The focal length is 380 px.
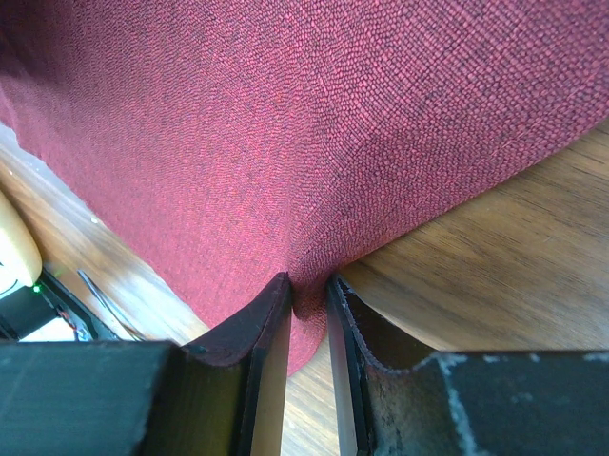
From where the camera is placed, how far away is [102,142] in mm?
200

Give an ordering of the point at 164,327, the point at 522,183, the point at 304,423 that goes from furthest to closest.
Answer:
1. the point at 164,327
2. the point at 304,423
3. the point at 522,183

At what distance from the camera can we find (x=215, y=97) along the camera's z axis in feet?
0.441

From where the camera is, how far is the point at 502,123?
0.086m

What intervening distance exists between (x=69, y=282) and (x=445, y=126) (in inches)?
20.04

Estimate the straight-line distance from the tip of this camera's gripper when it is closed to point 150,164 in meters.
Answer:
0.099

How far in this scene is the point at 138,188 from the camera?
7.96 inches

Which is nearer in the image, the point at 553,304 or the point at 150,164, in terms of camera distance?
the point at 553,304

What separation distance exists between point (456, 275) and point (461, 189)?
0.030m

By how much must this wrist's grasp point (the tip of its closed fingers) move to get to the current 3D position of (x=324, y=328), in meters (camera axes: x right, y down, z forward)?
(0.007, 0.025, 0.022)

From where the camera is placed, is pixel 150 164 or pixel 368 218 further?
pixel 150 164

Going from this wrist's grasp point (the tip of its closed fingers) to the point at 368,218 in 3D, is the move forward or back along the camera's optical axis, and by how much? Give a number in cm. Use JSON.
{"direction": "back", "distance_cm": 2.9}

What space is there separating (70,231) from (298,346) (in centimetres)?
27.0

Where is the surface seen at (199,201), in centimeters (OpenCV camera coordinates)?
(-5.3, -1.5, 17.5)

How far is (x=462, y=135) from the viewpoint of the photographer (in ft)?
0.301

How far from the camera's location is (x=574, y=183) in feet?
0.274

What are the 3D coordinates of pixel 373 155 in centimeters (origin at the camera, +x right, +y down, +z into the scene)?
(1.8, -2.3, 10.8)

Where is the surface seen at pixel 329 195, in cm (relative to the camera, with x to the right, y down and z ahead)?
(0.6, -1.3, 12.4)

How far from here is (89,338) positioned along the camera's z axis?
1.714ft

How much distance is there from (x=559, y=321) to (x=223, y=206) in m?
0.130

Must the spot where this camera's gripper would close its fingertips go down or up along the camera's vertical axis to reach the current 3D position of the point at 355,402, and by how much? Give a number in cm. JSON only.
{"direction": "down", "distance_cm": 1.8}

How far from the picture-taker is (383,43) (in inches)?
3.60

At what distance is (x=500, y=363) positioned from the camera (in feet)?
0.107

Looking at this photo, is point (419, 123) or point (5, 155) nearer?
point (419, 123)

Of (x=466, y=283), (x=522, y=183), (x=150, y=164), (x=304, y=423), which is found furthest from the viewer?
(x=304, y=423)

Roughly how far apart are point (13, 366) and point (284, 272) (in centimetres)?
12.9

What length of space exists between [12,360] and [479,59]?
9.5cm
